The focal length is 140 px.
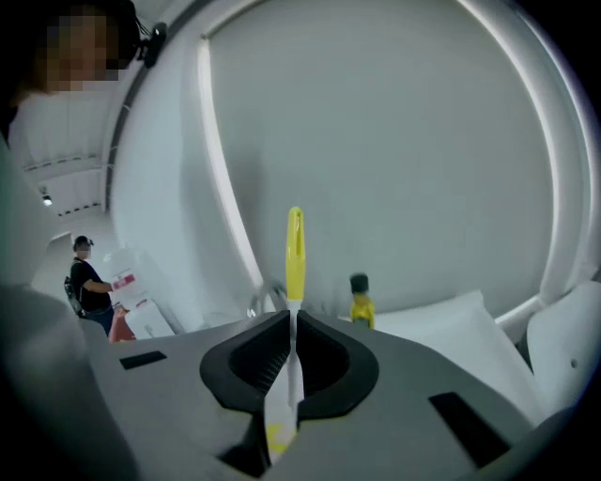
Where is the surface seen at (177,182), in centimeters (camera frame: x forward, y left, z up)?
(40.1, 44.4, 21.6)

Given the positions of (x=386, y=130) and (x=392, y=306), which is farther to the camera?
(x=392, y=306)

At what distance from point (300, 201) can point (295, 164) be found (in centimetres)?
10.9

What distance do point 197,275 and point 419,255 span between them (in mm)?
783

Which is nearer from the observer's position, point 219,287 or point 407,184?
point 407,184

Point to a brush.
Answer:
(293, 283)

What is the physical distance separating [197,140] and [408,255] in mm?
797

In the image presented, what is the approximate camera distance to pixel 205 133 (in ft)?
1.356

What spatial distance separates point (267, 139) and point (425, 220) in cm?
51.9

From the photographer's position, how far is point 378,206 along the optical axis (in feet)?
1.119

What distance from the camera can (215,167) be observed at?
1.487ft

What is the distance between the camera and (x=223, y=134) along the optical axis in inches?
16.76

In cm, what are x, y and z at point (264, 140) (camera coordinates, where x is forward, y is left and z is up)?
(38.8, 11.3, 32.3)

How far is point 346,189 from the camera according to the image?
0.358 metres

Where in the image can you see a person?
(87, 273)

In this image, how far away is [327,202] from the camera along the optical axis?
38.5 centimetres

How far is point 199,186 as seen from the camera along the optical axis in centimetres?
40.1

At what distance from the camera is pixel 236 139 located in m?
0.416

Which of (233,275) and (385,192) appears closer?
(385,192)
